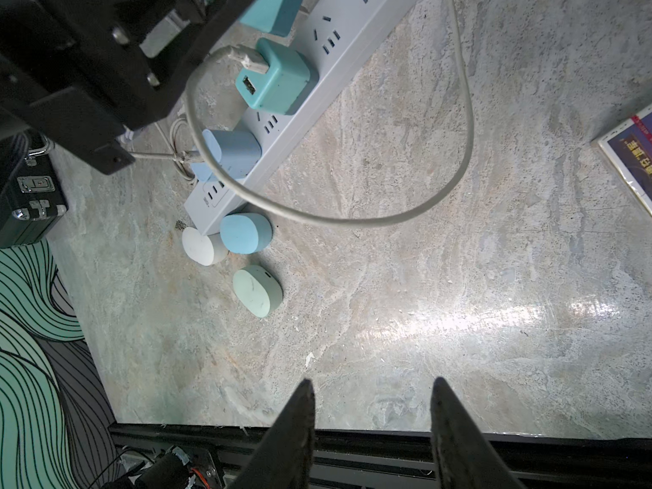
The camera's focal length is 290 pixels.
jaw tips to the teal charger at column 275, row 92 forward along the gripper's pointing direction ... 16.8 centimeters
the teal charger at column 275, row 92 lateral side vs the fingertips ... left
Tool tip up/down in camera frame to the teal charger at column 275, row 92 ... up
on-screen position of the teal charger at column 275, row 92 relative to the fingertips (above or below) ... above
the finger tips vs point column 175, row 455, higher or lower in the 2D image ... higher
